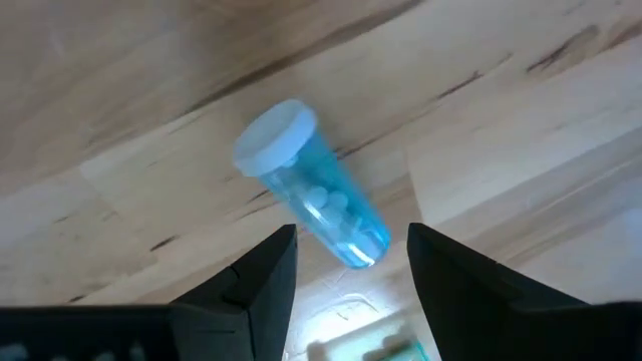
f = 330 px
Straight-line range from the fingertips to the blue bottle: 2.3 cm.
